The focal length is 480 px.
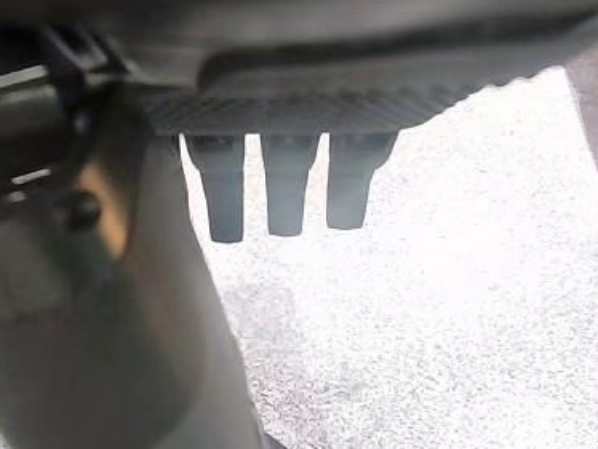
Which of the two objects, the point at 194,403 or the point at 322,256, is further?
the point at 322,256

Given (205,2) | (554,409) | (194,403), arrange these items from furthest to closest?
1. (554,409)
2. (194,403)
3. (205,2)

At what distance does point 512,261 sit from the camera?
2.120 feet

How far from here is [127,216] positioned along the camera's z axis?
0.058 metres

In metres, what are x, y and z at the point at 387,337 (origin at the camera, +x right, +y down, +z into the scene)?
(0.108, 0.140, 0.596)

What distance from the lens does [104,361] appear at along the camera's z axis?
6.0 cm

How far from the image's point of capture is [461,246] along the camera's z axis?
2.128ft

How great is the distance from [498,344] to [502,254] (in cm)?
11.6

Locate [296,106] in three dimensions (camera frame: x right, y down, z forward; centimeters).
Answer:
(-0.1, -1.6, 6.9)

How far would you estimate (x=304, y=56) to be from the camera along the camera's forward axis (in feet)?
0.181

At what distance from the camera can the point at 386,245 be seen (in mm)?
643

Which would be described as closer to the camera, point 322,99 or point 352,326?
point 322,99

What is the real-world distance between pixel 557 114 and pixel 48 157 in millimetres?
797

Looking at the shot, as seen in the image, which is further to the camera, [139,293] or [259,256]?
[259,256]

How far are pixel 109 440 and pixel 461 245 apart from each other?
630mm

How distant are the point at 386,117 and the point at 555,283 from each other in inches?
25.53

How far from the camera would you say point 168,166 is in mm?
69

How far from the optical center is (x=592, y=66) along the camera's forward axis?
775 millimetres

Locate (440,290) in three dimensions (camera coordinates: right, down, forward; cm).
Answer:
(17.6, 8.4, 62.4)

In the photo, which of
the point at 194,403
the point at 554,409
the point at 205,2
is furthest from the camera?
the point at 554,409

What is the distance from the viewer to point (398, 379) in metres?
0.578

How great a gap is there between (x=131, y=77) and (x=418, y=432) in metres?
0.584

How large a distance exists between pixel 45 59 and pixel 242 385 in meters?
0.060
